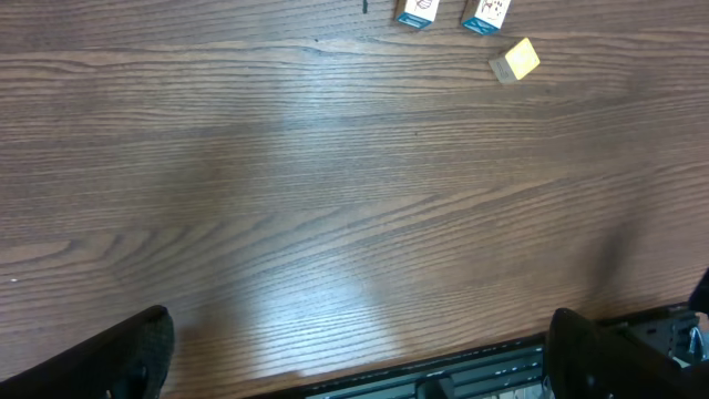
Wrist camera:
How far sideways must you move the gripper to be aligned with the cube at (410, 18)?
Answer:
Right 2.0 inches.
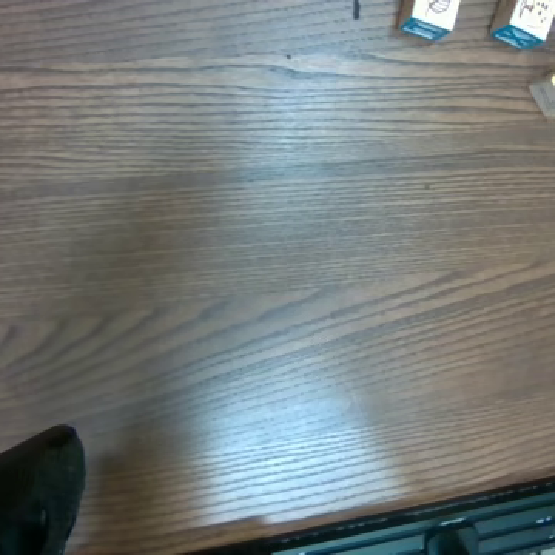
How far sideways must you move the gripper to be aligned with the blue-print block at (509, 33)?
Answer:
Right 4.7 inches.
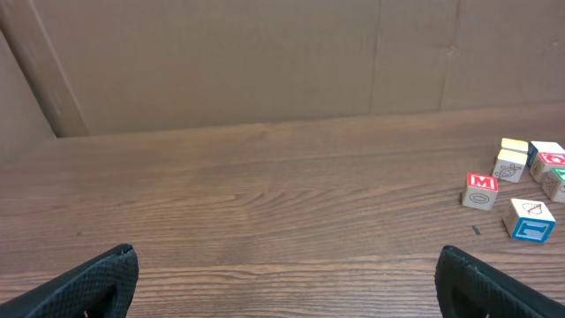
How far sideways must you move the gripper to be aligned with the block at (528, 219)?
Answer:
Right 9.7 inches.
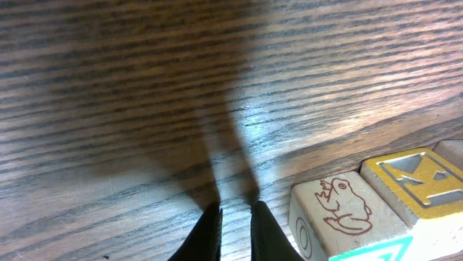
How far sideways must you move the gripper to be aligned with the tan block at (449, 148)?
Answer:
Right 3.6 inches.
